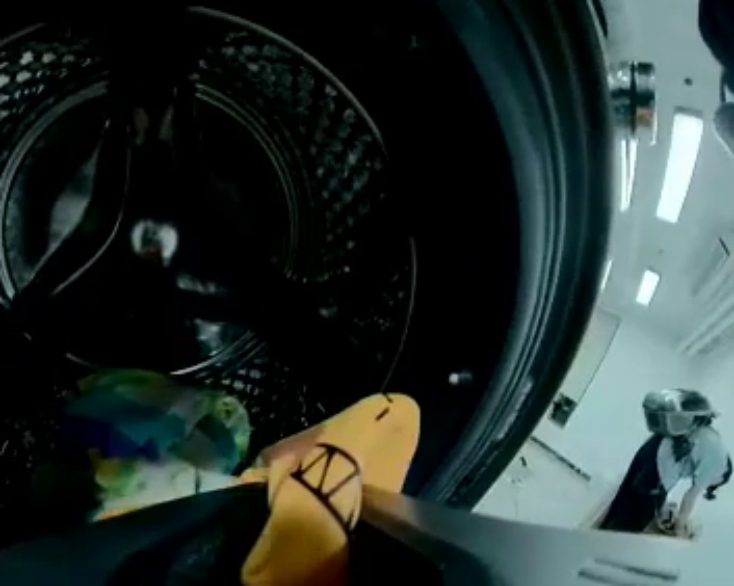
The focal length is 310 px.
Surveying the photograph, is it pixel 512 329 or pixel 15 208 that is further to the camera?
pixel 15 208

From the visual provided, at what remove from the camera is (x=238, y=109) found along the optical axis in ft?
1.38

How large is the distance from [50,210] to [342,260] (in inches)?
17.33

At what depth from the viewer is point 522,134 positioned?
0.12 meters

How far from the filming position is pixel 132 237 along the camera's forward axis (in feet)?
1.31

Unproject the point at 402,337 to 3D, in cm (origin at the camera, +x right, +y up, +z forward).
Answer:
(2.9, -3.5, 25.1)

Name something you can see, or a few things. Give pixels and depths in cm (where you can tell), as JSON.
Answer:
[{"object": "colourful garment", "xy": [150, 429]}, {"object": "drum", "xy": [11, 221], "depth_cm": 26.6}]

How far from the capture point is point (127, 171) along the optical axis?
35.2 cm

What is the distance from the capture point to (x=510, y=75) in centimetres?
10.5

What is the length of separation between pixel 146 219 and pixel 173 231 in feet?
0.16

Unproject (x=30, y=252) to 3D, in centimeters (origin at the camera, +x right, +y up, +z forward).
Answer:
(-47.4, 7.6, 29.3)

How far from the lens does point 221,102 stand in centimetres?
40.5

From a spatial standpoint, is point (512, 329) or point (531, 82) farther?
point (512, 329)

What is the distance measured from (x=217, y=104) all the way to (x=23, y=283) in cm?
40.3

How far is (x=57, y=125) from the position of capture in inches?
10.97

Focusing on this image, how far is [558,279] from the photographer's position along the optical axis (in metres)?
0.18

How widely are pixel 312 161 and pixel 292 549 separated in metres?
0.46
